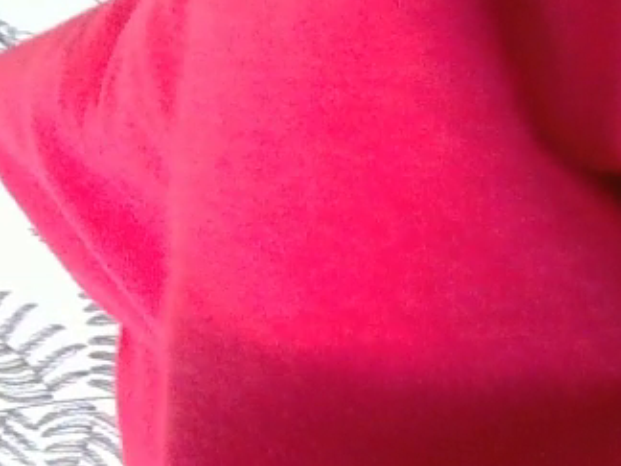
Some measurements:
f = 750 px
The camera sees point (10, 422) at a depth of 22.6 cm.
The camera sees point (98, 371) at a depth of 22.6 cm.
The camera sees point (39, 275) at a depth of 22.8 cm.
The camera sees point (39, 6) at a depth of 23.3 cm.
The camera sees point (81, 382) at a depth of 22.6 cm.
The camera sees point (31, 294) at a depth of 22.8 cm.
